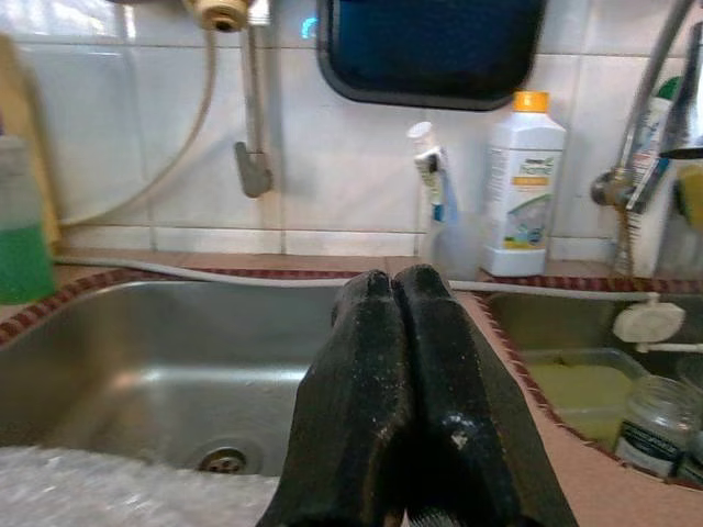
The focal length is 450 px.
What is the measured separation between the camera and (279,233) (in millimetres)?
638

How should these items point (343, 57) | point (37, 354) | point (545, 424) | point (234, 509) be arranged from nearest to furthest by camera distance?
point (234, 509)
point (545, 424)
point (37, 354)
point (343, 57)

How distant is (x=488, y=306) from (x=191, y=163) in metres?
0.44

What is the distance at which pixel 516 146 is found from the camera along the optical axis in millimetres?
517

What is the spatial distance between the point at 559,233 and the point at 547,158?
14.8 cm

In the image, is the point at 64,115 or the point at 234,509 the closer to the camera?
the point at 234,509

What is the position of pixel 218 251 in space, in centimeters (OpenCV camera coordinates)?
(-19.2, -1.0, 64.7)

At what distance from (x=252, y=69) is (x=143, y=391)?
0.44 m

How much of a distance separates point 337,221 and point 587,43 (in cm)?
39.2

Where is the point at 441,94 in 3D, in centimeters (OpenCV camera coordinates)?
(11.4, -20.3, 54.3)

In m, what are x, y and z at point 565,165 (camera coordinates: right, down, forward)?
(0.295, -0.128, 0.595)

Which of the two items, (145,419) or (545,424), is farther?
(145,419)

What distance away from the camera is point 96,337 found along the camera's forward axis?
1.781 ft

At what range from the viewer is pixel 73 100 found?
1.912 feet

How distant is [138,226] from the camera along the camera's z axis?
635 mm

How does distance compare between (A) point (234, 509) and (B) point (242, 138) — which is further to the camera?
(B) point (242, 138)

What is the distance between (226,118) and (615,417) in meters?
0.59

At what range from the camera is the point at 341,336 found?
0.07 meters

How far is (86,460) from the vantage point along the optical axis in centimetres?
23.8

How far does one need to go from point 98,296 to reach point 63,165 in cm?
20.6

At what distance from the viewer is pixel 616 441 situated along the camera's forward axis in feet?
1.32

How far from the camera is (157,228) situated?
63.6 cm

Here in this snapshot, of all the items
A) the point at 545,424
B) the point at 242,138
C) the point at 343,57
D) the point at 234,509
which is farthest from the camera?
the point at 242,138
